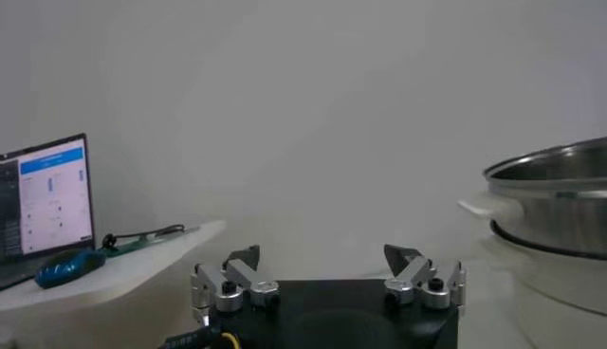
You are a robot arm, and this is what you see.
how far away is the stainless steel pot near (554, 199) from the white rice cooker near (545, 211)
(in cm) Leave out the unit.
1.5

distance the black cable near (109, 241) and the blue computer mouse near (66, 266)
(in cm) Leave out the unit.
14.2

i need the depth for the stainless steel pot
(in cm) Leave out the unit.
29.0

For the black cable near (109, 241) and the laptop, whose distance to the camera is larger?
laptop

